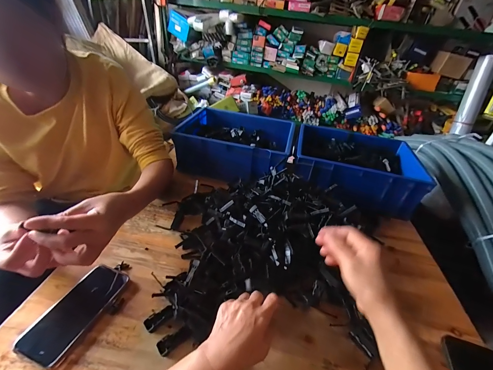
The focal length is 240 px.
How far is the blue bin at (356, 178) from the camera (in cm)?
72.3
